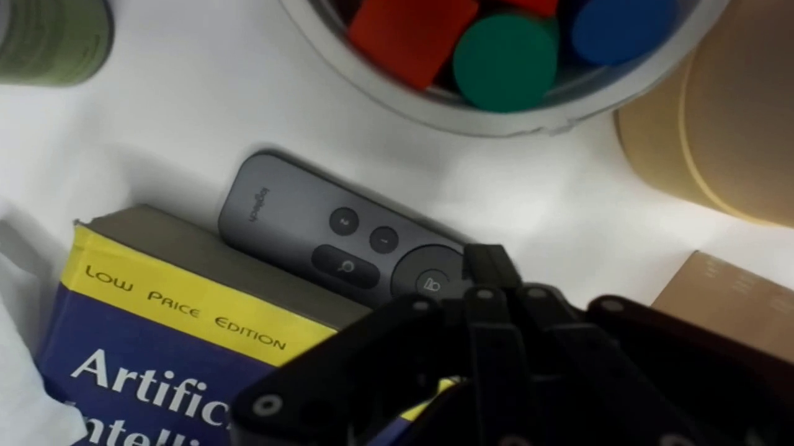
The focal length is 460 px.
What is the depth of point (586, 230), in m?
0.215
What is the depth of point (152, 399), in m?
0.178
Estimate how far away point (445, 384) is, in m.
0.184
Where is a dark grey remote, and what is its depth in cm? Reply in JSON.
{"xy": [355, 243], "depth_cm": 20.5}
